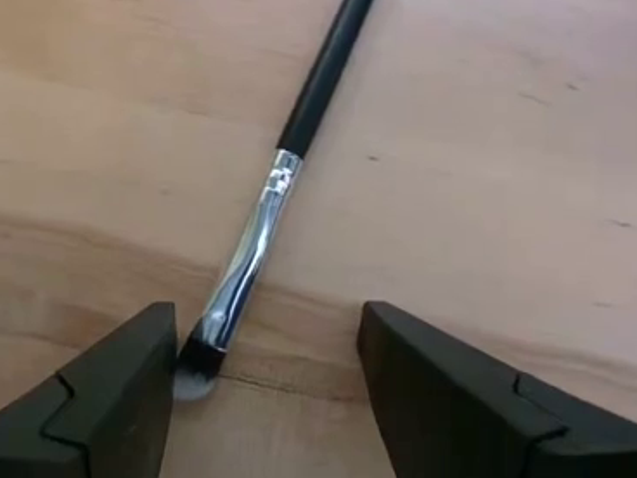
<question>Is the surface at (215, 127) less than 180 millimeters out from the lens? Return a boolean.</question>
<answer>True</answer>
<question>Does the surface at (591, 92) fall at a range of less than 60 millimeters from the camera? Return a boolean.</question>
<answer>False</answer>
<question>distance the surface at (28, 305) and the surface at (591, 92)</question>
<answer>127 millimeters</answer>
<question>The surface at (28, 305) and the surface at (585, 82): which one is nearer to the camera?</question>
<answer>The surface at (28, 305)</answer>
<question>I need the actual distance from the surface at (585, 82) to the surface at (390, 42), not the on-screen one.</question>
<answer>43 millimeters</answer>
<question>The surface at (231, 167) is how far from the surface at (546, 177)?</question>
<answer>66 millimeters</answer>
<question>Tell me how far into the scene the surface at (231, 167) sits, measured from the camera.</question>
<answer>115 millimeters</answer>
